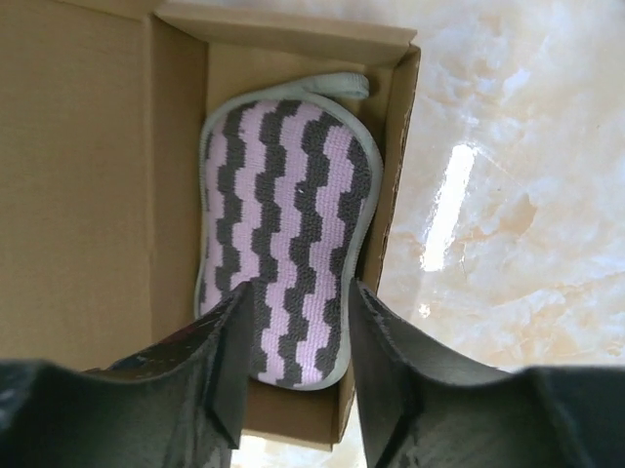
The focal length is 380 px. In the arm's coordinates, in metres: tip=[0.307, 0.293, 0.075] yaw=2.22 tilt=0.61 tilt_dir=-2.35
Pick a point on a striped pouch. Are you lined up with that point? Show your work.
Striped pouch: at (291, 165)
Spot straight below the gripper: (309, 264)
Gap right in the picture ~ -0.008 m
Gap up in the picture ~ 0.045 m
Picture right, in the arm's axes = (cos(yaw), sin(yaw)) = (cos(2.22), sin(2.22)) = (-0.605, 0.797)
Picture up, in the arm's axes = (-sin(yaw), cos(yaw)) = (-0.797, -0.605)
Move = gap right * picture right + gap up * picture up = -0.008 * (-0.605, 0.797) + 0.045 * (-0.797, -0.605) = (-0.031, -0.034) m
New position = tip + move = (0.307, 0.293) + (-0.031, -0.034) = (0.276, 0.259) m
Distance to move = sqrt((-0.031)**2 + (-0.034)**2) = 0.046 m
Lined up (within 0.02 m)? 0.046 >= 0.02, so no
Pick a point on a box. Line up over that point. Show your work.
Box: at (111, 83)
Spot straight below the gripper: (309, 264)
Gap right in the picture ~ -0.068 m
Gap up in the picture ~ 0.076 m
Picture right, in the arm's axes = (cos(yaw), sin(yaw)) = (cos(2.22), sin(2.22)) = (-0.605, 0.797)
Picture up, in the arm's axes = (-sin(yaw), cos(yaw)) = (-0.797, -0.605)
Move = gap right * picture right + gap up * picture up = -0.068 * (-0.605, 0.797) + 0.076 * (-0.797, -0.605) = (-0.019, -0.100) m
New position = tip + move = (0.307, 0.293) + (-0.019, -0.100) = (0.288, 0.193) m
Distance to move = sqrt((-0.019)**2 + (-0.100)**2) = 0.102 m
Already lined up (within 0.02 m)? 0.102 >= 0.02, so no
